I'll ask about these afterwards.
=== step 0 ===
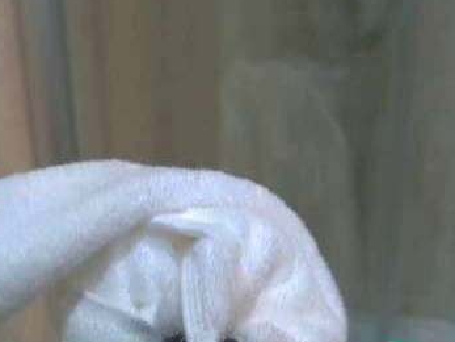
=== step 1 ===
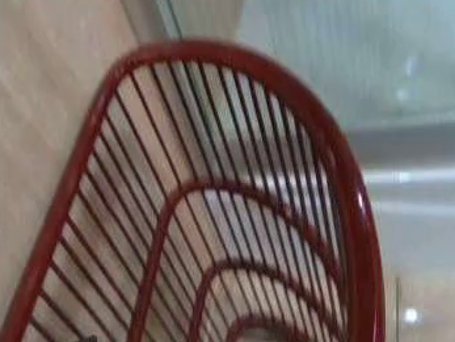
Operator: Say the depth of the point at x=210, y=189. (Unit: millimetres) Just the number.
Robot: 426
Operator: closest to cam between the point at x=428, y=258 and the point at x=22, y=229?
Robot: point at x=22, y=229
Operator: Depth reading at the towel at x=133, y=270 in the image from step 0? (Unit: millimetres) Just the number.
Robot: 204
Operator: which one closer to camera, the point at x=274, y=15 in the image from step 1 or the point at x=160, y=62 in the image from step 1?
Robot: point at x=160, y=62 in the image from step 1
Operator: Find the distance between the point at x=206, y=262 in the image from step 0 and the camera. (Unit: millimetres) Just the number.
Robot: 193
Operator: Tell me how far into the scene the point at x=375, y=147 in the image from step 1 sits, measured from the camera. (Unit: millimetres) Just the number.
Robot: 482
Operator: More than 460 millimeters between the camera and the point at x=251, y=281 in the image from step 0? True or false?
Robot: false
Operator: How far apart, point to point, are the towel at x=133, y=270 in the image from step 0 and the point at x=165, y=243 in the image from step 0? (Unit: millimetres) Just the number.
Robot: 19
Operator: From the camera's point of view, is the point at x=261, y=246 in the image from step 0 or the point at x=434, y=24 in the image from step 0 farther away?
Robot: point at x=434, y=24 in the image from step 0
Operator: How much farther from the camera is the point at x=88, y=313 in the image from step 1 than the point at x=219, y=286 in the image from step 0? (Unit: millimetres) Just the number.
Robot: 148
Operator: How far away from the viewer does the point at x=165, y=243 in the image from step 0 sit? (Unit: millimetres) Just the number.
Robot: 206
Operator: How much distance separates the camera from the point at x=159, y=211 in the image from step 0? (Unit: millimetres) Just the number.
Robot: 206
